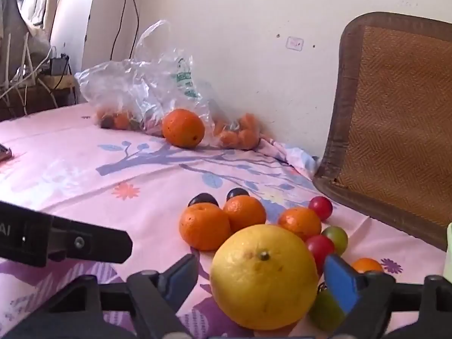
> If the robot picked up the red tomato @ 320,246 and carried it over to the plastic bag @ 133,93, would it move up or down in the image?
A: up
B: down
A
> The big yellow fruit @ 263,276: which way does the plastic bag @ 133,93 have to move to get there, right or left?
A: left
B: right
B
> At a 0.08m opening, is the big yellow fruit @ 263,276 narrow enough for the gripper fingers?
A: Yes
B: No
A
> In the wrist camera image, does the plastic bag @ 133,93 need to be moved right or left to be at the red tomato @ 320,246?
A: left
B: right
B
> Which is it in the photo: is the big yellow fruit @ 263,276 up or down from the plastic bag @ 133,93?
A: up
B: down
B
> With the camera as the reference point, is the red tomato @ 320,246 farther or closer than the plastic bag @ 133,93?
A: farther
B: closer
B
> Does moving the big yellow fruit @ 263,276 to where the plastic bag @ 133,93 is mean moving it farther from the camera or closer to the camera?
A: farther
B: closer
A
